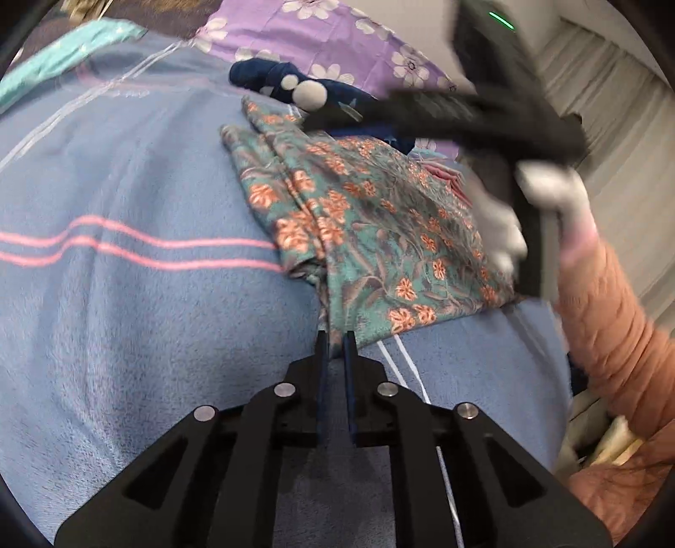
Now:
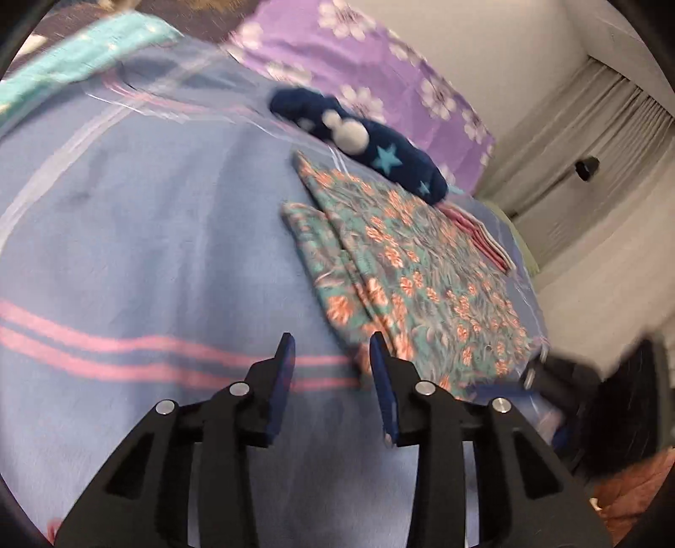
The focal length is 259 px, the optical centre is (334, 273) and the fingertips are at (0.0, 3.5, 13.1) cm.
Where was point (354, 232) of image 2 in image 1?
[290, 144]
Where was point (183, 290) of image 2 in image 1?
[113, 191]
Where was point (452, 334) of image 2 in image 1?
[413, 239]
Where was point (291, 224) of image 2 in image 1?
[226, 142]
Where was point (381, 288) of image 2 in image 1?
[310, 179]
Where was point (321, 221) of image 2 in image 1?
[257, 139]
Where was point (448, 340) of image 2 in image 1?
[407, 243]
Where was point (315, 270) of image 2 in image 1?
[241, 167]
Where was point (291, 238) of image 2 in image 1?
[227, 155]
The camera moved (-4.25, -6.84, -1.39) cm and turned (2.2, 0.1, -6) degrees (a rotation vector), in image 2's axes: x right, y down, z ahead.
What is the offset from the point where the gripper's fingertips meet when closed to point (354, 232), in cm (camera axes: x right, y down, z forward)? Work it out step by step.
In image 1: (290, 144)
Lens distortion: too large to triangulate
Depth ≈ 22.1 cm
Right of the camera = (x - centre x) × depth / focal length = (354 - 334) × 22.1 / 259 = 1.7 cm
Down from the camera = (y - centre y) × depth / focal length = (232 - 273) × 22.1 / 259 = -3.5 cm
Offset = (right, down, depth) - fingertips = (1.7, -3.5, 22.1) - (0.0, 3.5, 13.1) = (1.7, -7.0, 9.0) cm
Between the fingers? no
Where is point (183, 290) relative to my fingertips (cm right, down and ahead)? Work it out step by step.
In image 1: (113, 191)
Lens distortion: too large to triangulate
Depth ≈ 12.2 cm
Right of the camera ≈ -8.1 cm
Down from the camera ≈ 0.9 cm
Offset = (right, down, depth) - fingertips = (-8.1, 0.9, 12.2) - (0.0, 3.5, 13.1) = (-8.1, -2.6, -0.9) cm
Between the fingers? no
